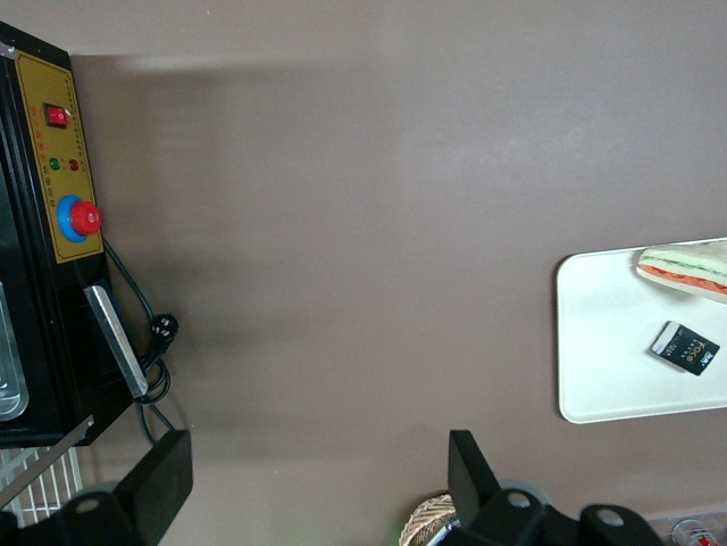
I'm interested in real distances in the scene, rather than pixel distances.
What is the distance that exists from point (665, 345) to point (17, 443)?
831 millimetres

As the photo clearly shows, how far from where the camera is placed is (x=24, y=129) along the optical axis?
447 millimetres

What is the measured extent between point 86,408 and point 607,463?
734mm

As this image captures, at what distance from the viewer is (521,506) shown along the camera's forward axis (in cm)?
9.2

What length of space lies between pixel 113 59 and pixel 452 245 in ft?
1.628

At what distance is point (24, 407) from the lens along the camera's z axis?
476 millimetres

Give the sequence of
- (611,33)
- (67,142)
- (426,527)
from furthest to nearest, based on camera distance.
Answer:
1. (426,527)
2. (611,33)
3. (67,142)

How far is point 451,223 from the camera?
1.977 ft

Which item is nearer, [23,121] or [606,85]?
[23,121]

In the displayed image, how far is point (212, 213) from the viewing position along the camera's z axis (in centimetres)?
58.9

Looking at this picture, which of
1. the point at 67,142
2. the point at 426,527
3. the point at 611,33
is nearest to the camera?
the point at 67,142

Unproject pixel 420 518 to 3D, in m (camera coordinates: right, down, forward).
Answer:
(0.080, 0.351, 0.644)

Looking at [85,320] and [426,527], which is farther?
[426,527]

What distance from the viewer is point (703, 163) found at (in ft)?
1.962

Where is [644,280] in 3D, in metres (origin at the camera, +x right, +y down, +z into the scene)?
(0.395, 0.002, 0.622)

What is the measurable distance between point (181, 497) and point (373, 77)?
21.50 inches

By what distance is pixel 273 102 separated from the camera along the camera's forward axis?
0.568 metres

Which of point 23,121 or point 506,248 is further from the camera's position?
point 506,248

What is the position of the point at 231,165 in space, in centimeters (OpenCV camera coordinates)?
(-17.9, -14.9, 58.0)

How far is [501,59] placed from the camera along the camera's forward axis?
0.565 m

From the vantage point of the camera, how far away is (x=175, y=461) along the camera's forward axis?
0.406 feet

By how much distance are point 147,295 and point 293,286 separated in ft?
0.668

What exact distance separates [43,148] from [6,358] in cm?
22.3
